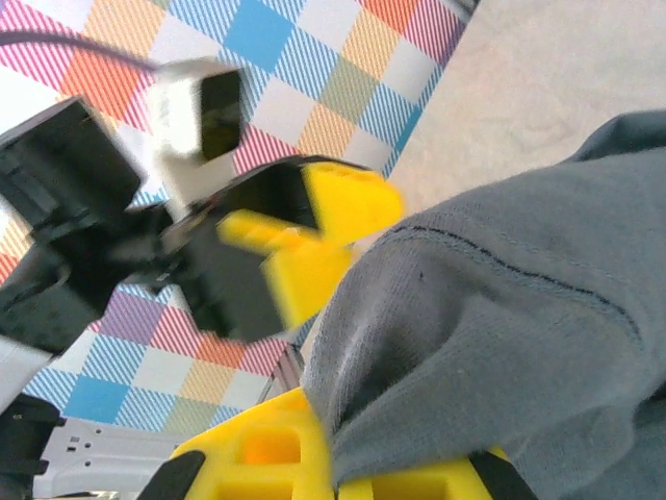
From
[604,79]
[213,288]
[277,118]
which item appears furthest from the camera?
[277,118]

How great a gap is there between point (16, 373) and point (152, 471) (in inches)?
8.07

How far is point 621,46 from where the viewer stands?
1.336 feet

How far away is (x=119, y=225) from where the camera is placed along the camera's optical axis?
0.811ft

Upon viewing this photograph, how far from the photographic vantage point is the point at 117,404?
29.12 inches

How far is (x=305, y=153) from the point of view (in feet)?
2.373

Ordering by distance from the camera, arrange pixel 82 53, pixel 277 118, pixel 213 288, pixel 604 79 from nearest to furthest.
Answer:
pixel 213 288 < pixel 604 79 < pixel 82 53 < pixel 277 118

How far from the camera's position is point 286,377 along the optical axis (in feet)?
2.545

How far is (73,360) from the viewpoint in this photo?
27.24 inches

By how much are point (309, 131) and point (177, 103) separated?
0.543 m

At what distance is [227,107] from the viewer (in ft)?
0.675

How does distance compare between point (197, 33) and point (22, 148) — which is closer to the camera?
point (22, 148)

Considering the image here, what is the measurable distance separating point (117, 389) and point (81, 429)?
32.5 cm

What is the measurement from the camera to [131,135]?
62.6 centimetres

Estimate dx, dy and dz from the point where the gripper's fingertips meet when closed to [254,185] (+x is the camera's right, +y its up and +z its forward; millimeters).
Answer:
(-43, 72, 137)

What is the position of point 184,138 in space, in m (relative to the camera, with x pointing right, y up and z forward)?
(-0.070, 0.055, 0.199)

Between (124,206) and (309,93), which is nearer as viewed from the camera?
(124,206)

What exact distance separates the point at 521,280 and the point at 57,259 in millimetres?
266

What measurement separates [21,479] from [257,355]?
1.483 ft

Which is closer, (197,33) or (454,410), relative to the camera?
(454,410)

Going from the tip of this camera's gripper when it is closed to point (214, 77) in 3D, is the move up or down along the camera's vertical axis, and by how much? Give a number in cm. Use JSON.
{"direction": "up", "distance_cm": 11.6}

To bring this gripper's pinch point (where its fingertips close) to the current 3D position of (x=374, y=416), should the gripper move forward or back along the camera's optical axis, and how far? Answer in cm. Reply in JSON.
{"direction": "back", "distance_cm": 2.6}

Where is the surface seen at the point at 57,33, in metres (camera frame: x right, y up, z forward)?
(-0.374, 0.301, 0.560)

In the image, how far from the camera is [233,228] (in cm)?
17.6

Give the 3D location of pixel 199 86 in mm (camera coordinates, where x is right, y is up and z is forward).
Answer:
(-58, 75, 184)

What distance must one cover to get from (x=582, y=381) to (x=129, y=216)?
0.250 metres

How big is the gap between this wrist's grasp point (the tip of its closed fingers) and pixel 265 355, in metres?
0.754
